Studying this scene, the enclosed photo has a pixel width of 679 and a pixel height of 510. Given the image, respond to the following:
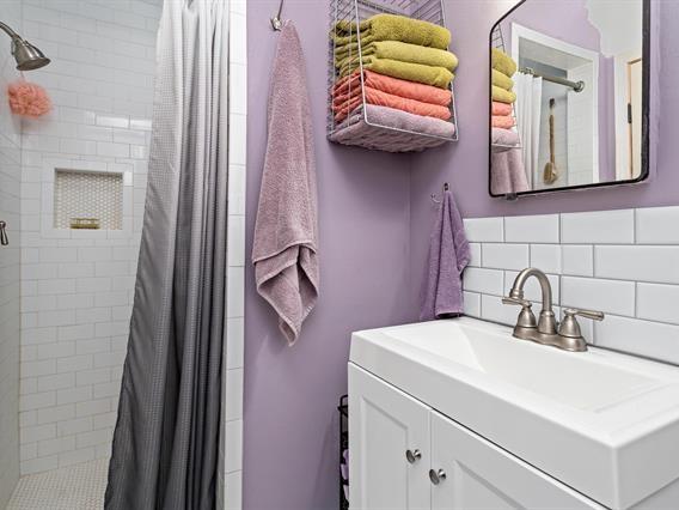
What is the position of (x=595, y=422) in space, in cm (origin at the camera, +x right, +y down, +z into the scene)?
(37, 24, 57)

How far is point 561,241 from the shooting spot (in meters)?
1.06

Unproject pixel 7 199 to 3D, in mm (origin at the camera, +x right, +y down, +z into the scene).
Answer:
(-1470, -246, 1664)

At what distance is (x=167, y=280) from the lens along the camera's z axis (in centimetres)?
117

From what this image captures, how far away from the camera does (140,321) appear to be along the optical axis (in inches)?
46.9

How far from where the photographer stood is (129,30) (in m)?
2.16

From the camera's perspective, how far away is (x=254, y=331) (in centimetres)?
131

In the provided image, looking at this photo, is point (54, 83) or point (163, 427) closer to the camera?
point (163, 427)

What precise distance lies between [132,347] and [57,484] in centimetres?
133

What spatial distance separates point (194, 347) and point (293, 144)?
712 millimetres

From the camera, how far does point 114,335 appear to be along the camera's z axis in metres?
2.13

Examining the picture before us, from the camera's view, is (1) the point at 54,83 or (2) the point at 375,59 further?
(1) the point at 54,83

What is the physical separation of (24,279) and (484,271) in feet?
7.09

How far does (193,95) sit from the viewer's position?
48.2 inches

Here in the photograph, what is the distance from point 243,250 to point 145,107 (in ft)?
4.82

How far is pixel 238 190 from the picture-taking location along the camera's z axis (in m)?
1.26

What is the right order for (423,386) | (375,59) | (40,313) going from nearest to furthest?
1. (423,386)
2. (375,59)
3. (40,313)

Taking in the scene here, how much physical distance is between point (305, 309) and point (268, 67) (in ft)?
2.69

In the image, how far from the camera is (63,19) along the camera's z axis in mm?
1982

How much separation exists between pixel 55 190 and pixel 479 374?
224 cm

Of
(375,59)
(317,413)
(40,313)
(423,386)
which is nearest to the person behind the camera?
(423,386)

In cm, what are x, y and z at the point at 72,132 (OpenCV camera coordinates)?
(-141, -65, 200)
